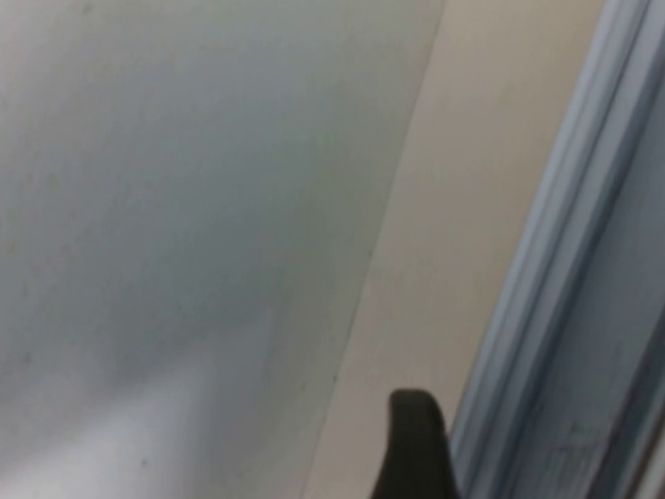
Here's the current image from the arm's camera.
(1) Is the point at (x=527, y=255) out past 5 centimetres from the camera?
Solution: yes
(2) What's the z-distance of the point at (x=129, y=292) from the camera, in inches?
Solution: 3.6
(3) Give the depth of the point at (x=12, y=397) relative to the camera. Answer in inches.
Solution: 3.1
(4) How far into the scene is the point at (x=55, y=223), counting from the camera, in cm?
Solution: 7.6
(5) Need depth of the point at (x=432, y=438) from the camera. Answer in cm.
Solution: 9.3
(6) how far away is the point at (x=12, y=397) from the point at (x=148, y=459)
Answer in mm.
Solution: 34
